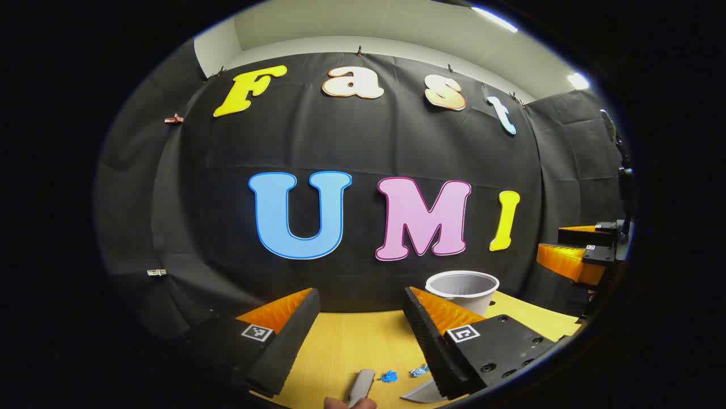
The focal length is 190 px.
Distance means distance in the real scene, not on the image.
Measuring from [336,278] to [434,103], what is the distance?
0.76 metres

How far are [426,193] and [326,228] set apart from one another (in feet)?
1.06

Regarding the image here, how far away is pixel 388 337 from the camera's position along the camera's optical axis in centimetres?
44.7

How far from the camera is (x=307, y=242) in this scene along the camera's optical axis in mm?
491

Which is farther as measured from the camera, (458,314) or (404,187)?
(404,187)

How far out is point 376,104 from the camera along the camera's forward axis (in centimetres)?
49.2

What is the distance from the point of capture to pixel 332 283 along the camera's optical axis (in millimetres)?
528

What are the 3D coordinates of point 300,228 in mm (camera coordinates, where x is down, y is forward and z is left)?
(64, 490, 180)

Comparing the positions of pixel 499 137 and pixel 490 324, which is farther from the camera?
pixel 499 137

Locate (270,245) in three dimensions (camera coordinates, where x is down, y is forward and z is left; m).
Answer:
(0.125, 0.475, 0.275)

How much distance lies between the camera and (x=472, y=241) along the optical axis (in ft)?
1.88

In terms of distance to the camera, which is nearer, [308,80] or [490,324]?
[490,324]

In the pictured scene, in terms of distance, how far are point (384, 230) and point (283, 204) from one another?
0.30m

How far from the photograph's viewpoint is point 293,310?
10.3 cm

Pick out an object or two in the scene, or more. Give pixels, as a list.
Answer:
- broom (361,386)
- desk (351,346)

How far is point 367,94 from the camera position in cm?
48.2

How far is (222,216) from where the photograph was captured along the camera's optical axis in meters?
0.45

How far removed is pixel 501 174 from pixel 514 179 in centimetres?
9.5
